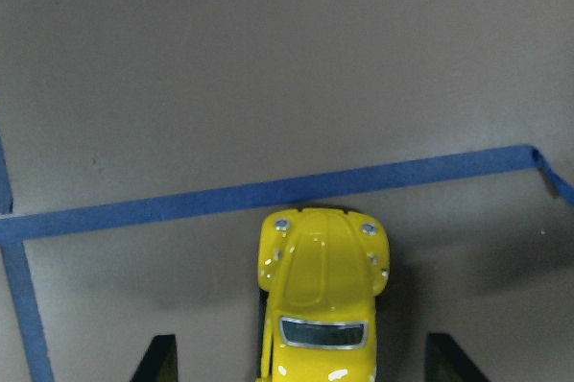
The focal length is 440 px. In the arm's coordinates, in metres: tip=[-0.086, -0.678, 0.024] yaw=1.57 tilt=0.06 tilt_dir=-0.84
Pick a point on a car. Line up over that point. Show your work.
Car: pixel (322, 256)
Spot straight below the gripper: (303, 343)
Gap right in the picture ≈ 0.007 m
Gap up in the picture ≈ 0.031 m
Picture right, in the arm's axes = (cos(yaw), sin(yaw)) = (cos(1.57), sin(1.57)) = (0.001, 1.000)
Picture up, in the arm's axes = (-sin(yaw), cos(yaw)) = (-1.000, 0.001)
Move = gap right × picture right + gap up × picture up = 0.007 × (0.001, 1.000) + 0.031 × (-1.000, 0.001) = (-0.031, 0.007) m
Target = tip + move = (-0.086, -0.678) + (-0.031, 0.007) = (-0.117, -0.671) m
Length of the move = √((-0.031)² + 0.007²) = 0.032 m
Lined up before moving (within 0.02 m)? 0.032 ≥ 0.02, so no
